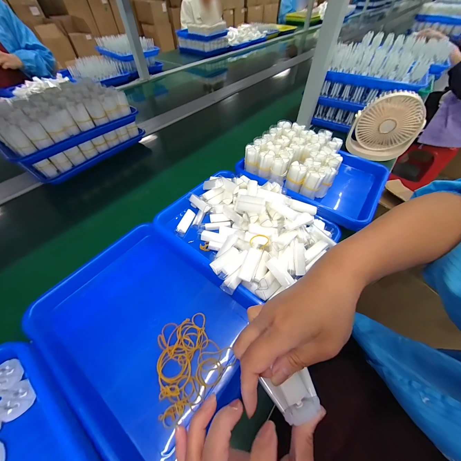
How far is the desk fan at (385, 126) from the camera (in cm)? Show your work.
Edge pixels: (351, 126), (424, 126)
Real size ≈ 20.4 cm
Size in the image = 424 − 351 = 73 px
Focal length ≈ 200 px
Distance from the camera = focal length × real size / size in the image = 200 × 20.4 / 73 = 55.9 cm
